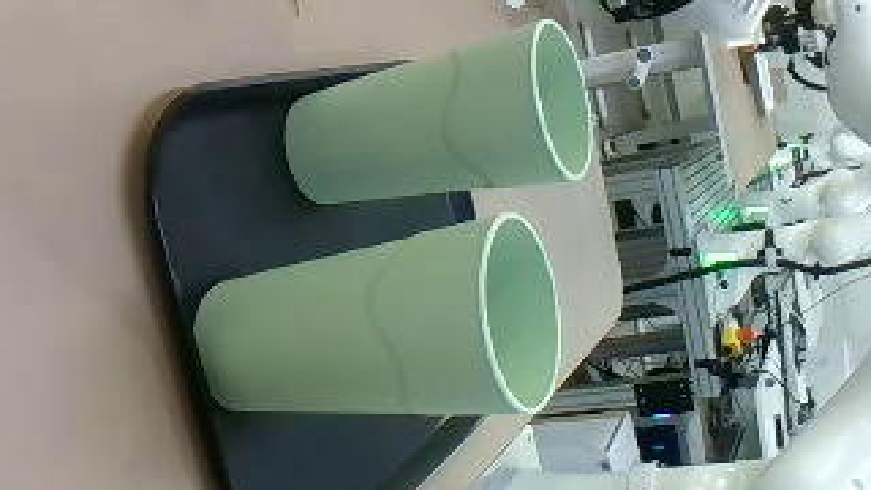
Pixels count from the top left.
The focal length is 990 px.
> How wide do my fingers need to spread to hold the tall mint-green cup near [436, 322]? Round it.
7cm
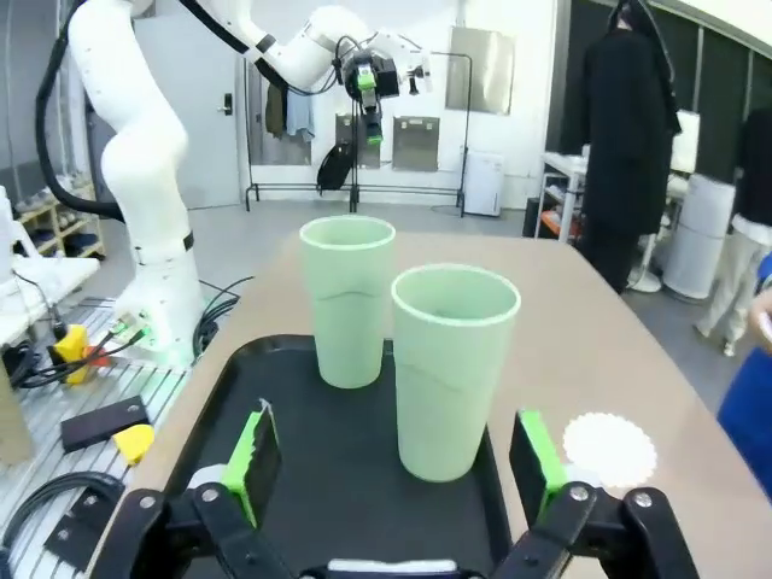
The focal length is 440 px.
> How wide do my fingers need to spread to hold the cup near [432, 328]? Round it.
7cm
